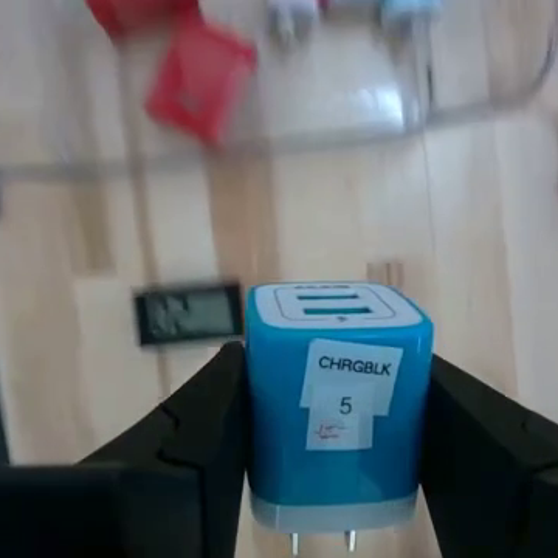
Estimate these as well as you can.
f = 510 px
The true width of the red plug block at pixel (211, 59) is 45 millimeters.
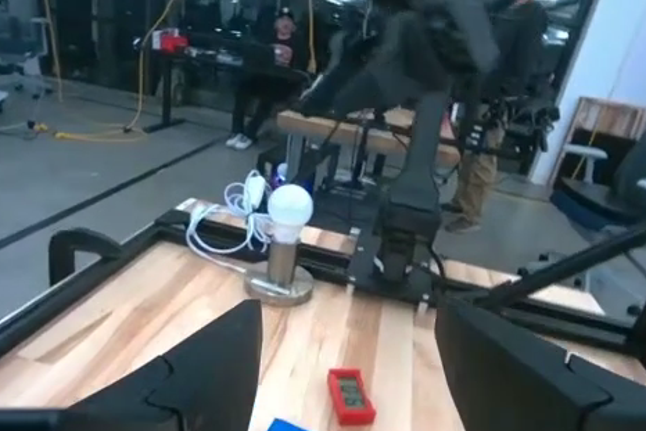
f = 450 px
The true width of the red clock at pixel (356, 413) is 35 millimeters.
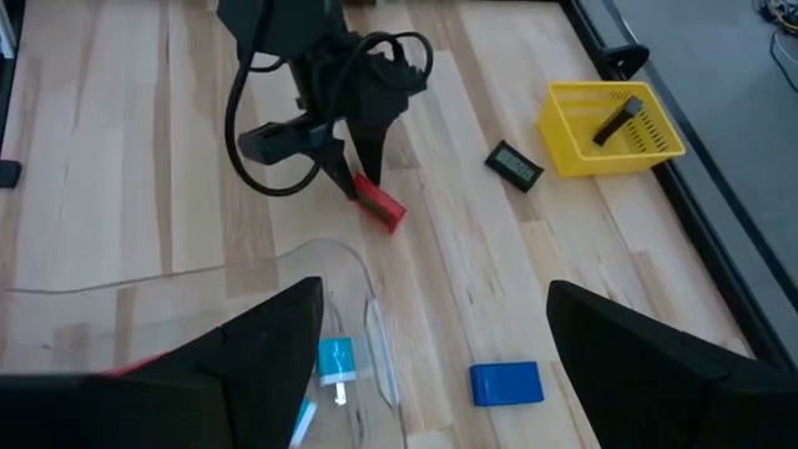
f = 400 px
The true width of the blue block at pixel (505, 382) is 35 millimeters.
